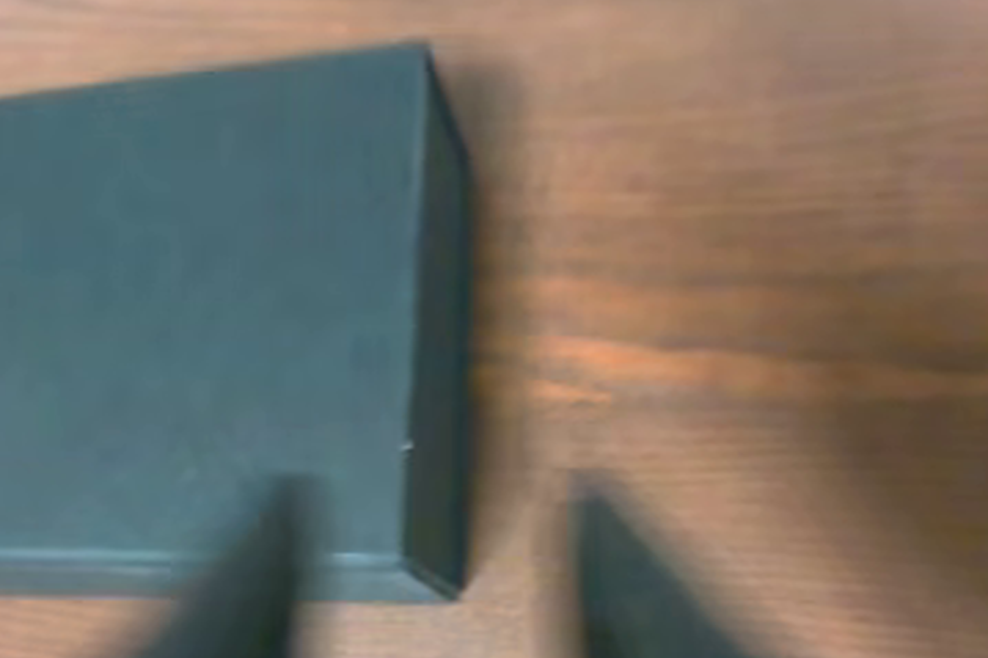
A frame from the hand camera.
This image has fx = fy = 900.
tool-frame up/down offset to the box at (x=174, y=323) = down 3.3 in
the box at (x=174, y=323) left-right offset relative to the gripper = left 3.3 in
